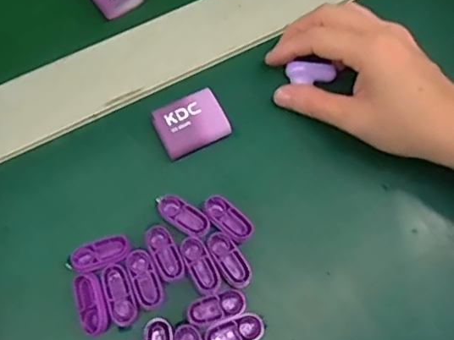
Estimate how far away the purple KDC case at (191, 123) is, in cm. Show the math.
Edge pixels: (159, 138), (222, 109)
True size ≈ 4.5 cm
Size in pixels = sqrt((222 - 159)^2 + (138 - 109)^2) = 69 px
Focal length ≈ 560 px
Depth = focal length * true size / size in pixels = 560 * 4.5 / 69 = 36.5 cm
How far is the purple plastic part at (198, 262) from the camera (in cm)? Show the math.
Edge pixels: (185, 238), (214, 293)
True size ≈ 3.6 cm
Size in pixels = sqrt((214 - 185)^2 + (293 - 238)^2) = 62 px
Depth = focal length * true size / size in pixels = 560 * 3.6 / 62 = 32.5 cm
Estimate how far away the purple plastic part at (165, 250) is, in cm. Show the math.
Edge pixels: (152, 226), (178, 280)
True size ≈ 3.5 cm
Size in pixels = sqrt((178 - 152)^2 + (280 - 226)^2) = 60 px
Depth = focal length * true size / size in pixels = 560 * 3.5 / 60 = 32.7 cm
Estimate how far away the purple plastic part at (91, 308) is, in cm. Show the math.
Edge pixels: (84, 273), (97, 336)
True size ≈ 3.6 cm
Size in pixels = sqrt((97 - 84)^2 + (336 - 273)^2) = 64 px
Depth = focal length * true size / size in pixels = 560 * 3.6 / 64 = 31.5 cm
